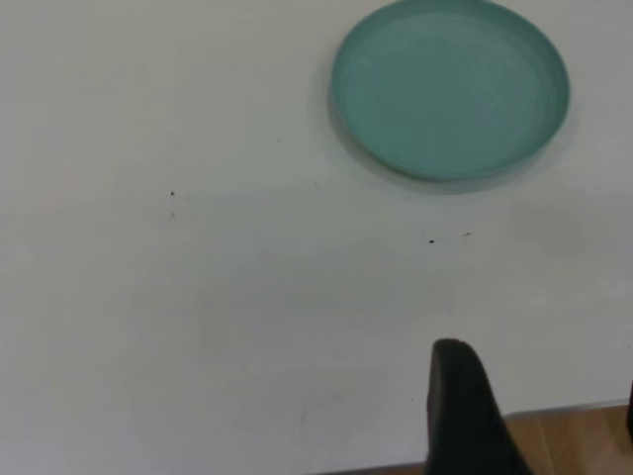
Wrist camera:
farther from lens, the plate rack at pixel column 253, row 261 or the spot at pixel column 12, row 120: not in view
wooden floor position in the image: column 574, row 444
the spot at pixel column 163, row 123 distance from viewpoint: 52.6 cm
